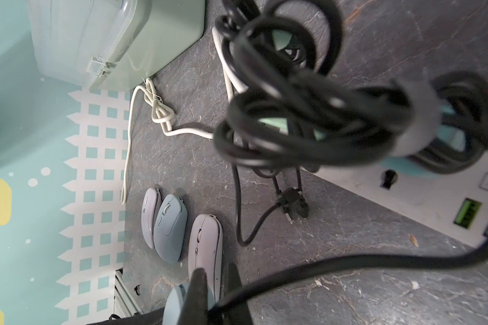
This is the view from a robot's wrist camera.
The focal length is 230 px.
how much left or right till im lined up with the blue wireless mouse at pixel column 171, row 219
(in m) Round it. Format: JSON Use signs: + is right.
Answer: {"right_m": -0.07}
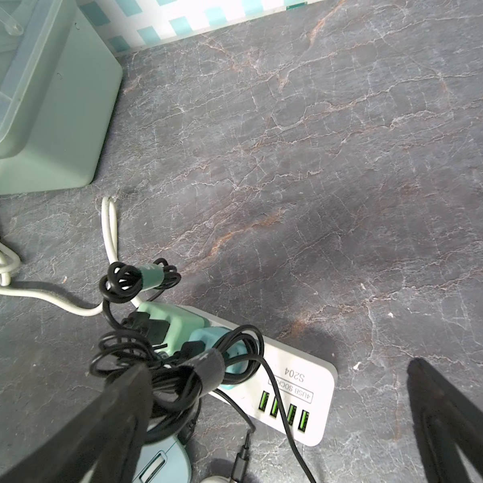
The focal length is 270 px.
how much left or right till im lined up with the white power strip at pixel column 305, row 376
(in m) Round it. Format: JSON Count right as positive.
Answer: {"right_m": 0.02}
